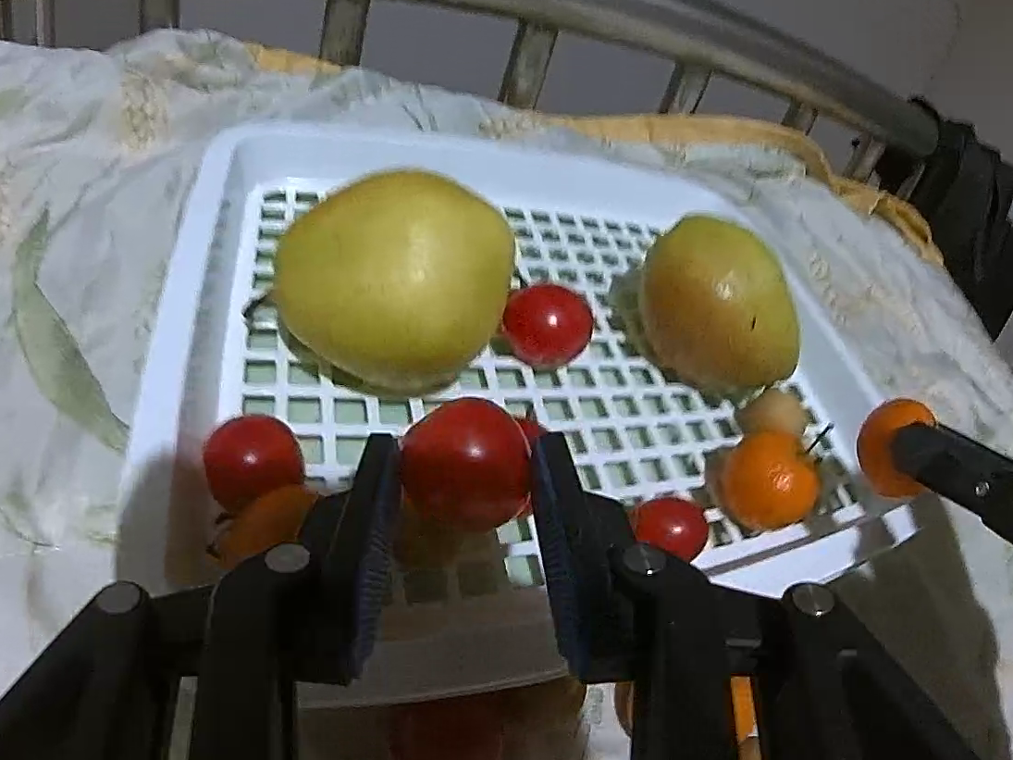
From this photo, how wide is the yellow pear at x=391, y=281, in inches? Answer: About 2.8 inches across.
From this photo, how wide is the tomato at x=546, y=319, in inches? Answer: About 1.4 inches across.
Seen from the camera, which is farther off, the yellow pear at x=391, y=281 or the tomato at x=546, y=319? Answer: It would be the tomato.
